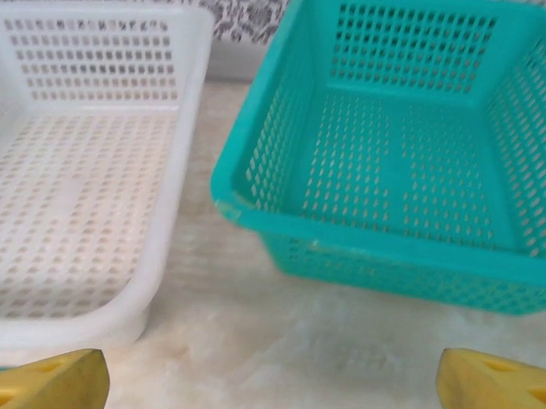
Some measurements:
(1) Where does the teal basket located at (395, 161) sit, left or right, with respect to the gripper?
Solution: Right.
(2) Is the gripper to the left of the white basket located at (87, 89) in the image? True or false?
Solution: False.
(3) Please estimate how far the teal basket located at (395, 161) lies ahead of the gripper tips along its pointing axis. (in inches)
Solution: 11.7 in.
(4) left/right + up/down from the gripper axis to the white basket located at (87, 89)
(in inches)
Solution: 7.7 in left, 1.4 in up.
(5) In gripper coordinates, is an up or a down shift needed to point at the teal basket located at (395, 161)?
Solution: Down.
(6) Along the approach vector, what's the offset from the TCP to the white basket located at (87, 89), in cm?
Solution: 34.8 cm.
